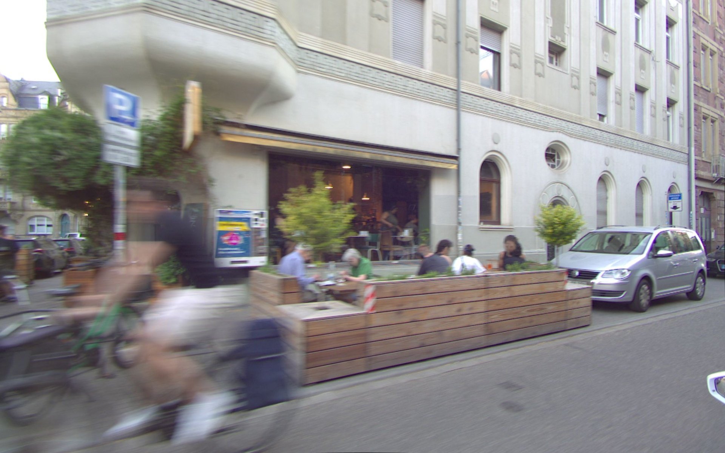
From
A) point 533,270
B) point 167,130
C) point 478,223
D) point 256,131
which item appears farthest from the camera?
point 478,223

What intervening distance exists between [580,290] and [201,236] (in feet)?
19.1

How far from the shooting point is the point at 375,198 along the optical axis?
13650 millimetres

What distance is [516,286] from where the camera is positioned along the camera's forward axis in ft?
16.8

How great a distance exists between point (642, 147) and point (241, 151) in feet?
54.3

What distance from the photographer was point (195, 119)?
220 inches

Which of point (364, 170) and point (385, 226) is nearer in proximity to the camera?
point (385, 226)

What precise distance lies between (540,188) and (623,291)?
566 cm

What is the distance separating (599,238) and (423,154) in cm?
478

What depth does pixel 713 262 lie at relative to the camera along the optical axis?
41.5 ft

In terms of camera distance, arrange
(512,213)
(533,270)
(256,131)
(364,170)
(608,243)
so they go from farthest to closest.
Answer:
(364,170), (512,213), (608,243), (256,131), (533,270)

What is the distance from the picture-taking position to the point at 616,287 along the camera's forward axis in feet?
22.8

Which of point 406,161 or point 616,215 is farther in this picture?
point 616,215

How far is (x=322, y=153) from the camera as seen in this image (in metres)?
8.16

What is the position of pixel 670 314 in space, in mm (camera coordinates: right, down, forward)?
(5392, 1450, 6576)

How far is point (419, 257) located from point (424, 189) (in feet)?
16.3

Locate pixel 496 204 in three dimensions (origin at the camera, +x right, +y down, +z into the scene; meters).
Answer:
(4.04, -0.73, 11.45)

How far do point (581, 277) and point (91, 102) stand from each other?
836 centimetres

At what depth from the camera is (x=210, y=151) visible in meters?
6.88

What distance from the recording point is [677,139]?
17771mm

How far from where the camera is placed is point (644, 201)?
16.1 m

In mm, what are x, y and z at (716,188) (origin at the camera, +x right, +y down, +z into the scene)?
(18724, -2112, 19806)

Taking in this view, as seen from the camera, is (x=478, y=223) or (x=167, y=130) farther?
(x=478, y=223)
